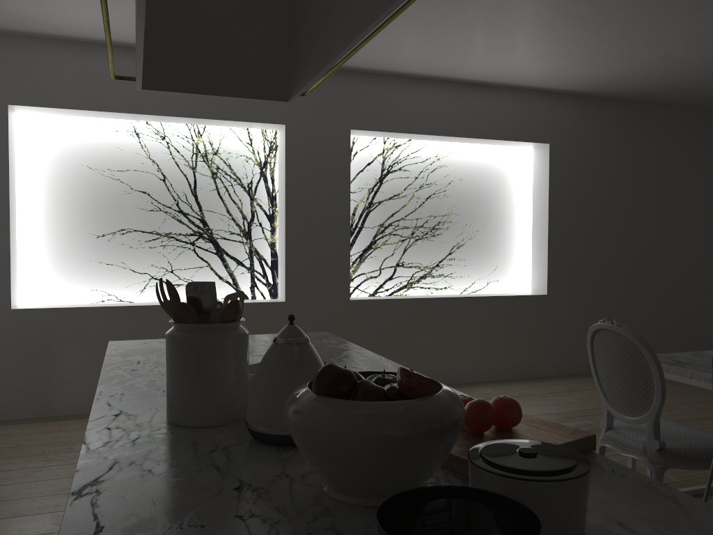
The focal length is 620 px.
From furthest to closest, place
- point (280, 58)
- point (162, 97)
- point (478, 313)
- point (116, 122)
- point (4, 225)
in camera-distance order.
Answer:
1. point (478, 313)
2. point (116, 122)
3. point (162, 97)
4. point (4, 225)
5. point (280, 58)

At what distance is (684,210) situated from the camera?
5.67 metres

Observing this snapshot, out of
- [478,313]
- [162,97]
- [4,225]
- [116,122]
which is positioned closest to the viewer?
[4,225]

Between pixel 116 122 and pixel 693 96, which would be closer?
pixel 116 122

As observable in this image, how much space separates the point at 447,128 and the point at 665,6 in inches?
71.4

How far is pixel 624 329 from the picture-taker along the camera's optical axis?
2223 mm

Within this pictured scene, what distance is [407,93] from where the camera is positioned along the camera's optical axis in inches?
185

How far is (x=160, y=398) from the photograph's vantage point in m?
1.48

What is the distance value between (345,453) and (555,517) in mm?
272

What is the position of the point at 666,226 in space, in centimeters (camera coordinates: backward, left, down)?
(-560, -281, -37)

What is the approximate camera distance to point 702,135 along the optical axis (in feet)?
18.7

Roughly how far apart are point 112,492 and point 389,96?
4107 mm

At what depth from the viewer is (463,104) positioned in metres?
4.86

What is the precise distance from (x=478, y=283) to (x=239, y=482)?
15.2 feet

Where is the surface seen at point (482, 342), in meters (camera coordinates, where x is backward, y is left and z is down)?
(-4.99, -1.02, 0.60)

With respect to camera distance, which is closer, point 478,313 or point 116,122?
point 116,122

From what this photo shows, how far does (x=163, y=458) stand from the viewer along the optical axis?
1069mm

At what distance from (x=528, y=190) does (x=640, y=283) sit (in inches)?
50.9

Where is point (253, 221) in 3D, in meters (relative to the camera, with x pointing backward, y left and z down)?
(-4.74, 0.79, -0.36)

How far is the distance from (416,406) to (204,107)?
12.3 feet

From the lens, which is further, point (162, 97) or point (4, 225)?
point (162, 97)

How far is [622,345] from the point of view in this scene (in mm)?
2257

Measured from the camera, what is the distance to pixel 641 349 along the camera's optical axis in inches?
86.0
